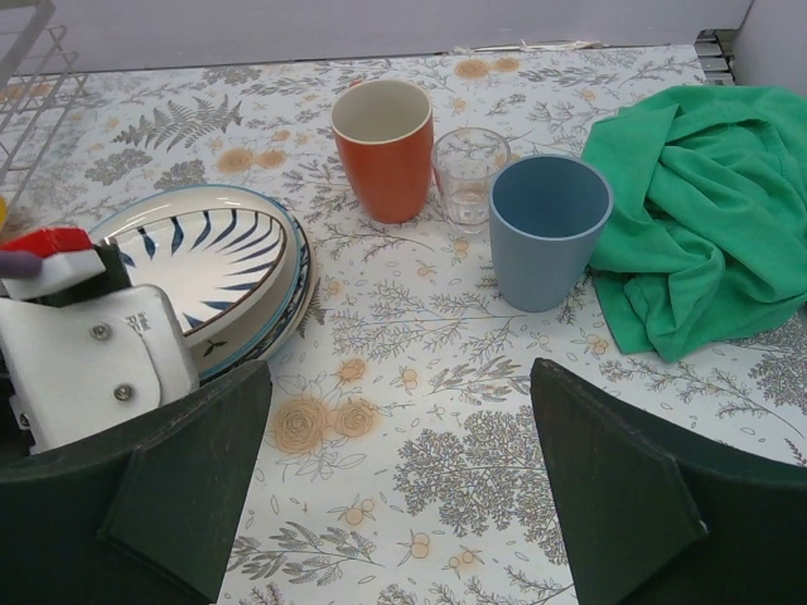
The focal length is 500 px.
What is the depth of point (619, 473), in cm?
8.7
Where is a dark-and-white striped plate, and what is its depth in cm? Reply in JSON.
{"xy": [208, 252], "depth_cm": 41.2}
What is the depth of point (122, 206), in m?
0.510
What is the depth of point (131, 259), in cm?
41.0
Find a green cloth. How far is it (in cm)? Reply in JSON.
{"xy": [706, 214], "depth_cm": 33.3}
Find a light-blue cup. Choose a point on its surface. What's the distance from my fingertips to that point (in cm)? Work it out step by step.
Where the fingertips would meet: at (399, 372), depth ≈ 14.9 cm
Light-blue cup: at (549, 227), depth ≈ 37.7 cm
Ahead = object depth − fingertip depth = 37.7 − 14.9 = 22.8 cm
Right of the fingertips ≈ 11.2 cm
Down from the fingertips ≈ -8.1 cm
Straight-line distance = √(ahead² + right² + down²) = √(22.8² + 11.2² + (-8.1)²) = 26.7 cm
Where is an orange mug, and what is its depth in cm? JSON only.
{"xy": [381, 144], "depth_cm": 36.6}
